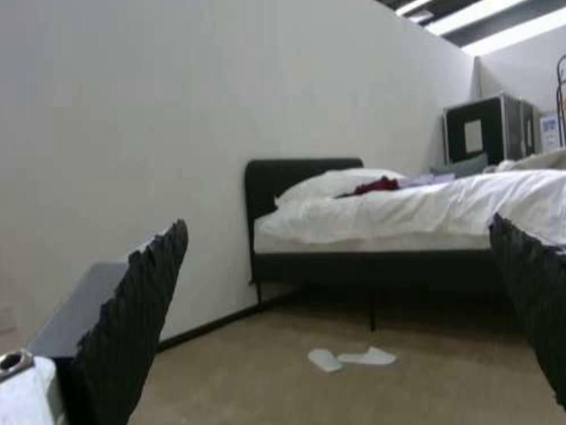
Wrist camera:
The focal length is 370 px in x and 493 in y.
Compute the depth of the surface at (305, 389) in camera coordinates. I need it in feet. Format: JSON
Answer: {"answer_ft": 4.8}
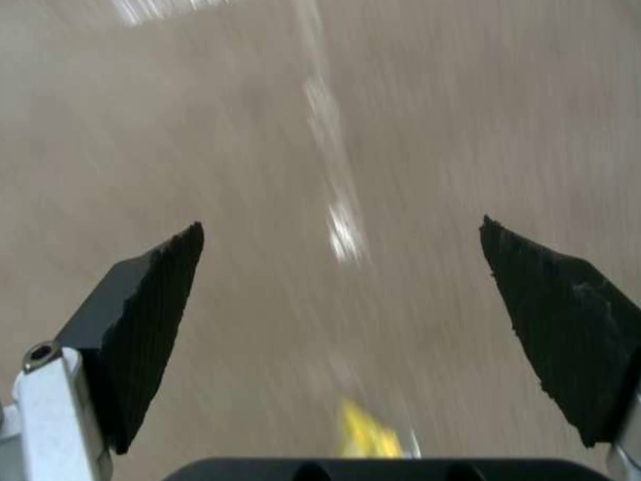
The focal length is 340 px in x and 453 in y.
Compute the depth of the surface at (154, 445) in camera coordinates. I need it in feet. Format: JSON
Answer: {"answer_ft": 1.1}
